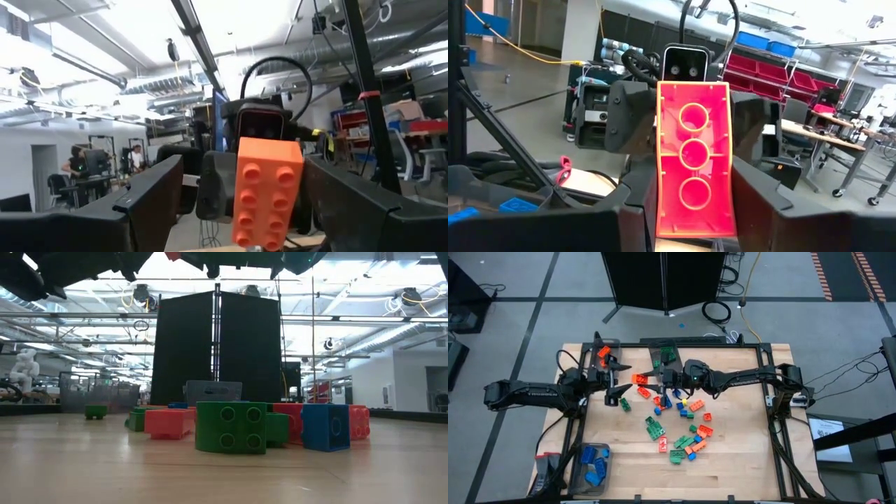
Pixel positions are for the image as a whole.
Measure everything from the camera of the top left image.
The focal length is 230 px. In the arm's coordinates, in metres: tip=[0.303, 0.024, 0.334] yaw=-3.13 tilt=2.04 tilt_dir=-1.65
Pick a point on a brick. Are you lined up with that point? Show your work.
Brick: at (268, 192)
Where the gripper would land, going straight down: (246, 167)
Error right in the picture ≈ 0.009 m
Error up in the picture ≈ 0.009 m (measured parallel to the ground, though from here the point appears below the landing spot)
Picture right, in the arm's axes = (cos(yaw), sin(yaw)) = (cos(-3.13), sin(-3.13)) = (-1.000, -0.012)
Picture up, in the arm's axes = (-sin(yaw), cos(yaw)) = (0.012, -1.000)
Move = error right × picture right + error up × picture up = 0.009 × (-1.000, -0.012) + 0.009 × (0.012, -1.000) = (-0.009, -0.009) m
Target = tip + move = (0.303, 0.024) + (-0.009, -0.009) = (0.294, 0.015) m
Length of the move = √((-0.009)² + (-0.009)²) = 0.013 m
Lined up (within 0.02 m)? 0.013 < 0.02, so yes
